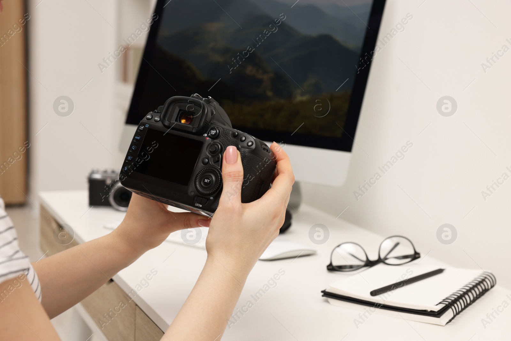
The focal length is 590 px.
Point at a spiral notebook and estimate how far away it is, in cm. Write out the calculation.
Location: (412, 296)
Edges: (323, 293), (494, 283)
Size in the image = sqrt((494 - 323)^2 + (293 - 283)^2) = 171 px
Real size ≈ 21.8 cm
Distance from the camera = focal length * real size / size in the image = 590 * 21.8 / 171 = 75.2 cm
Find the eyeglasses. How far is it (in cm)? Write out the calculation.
Location: (360, 258)
Edges: (326, 265), (414, 249)
Size in the image = sqrt((414 - 326)^2 + (265 - 249)^2) = 89 px
Real size ≈ 13.5 cm
Distance from the camera = focal length * real size / size in the image = 590 * 13.5 / 89 = 89.5 cm
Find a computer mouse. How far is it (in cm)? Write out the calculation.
Location: (286, 250)
Edges: (263, 252), (315, 248)
Size in the image = sqrt((315 - 263)^2 + (252 - 248)^2) = 52 px
Real size ≈ 7.8 cm
Distance from the camera = focal length * real size / size in the image = 590 * 7.8 / 52 = 88.5 cm
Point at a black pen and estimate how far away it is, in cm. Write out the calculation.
Location: (405, 282)
Edges: (370, 293), (444, 269)
Size in the image = sqrt((444 - 370)^2 + (293 - 269)^2) = 78 px
Real size ≈ 10.1 cm
Distance from the camera = focal length * real size / size in the image = 590 * 10.1 / 78 = 76.4 cm
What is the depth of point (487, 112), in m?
0.891
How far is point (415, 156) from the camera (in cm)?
100.4
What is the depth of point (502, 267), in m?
0.880
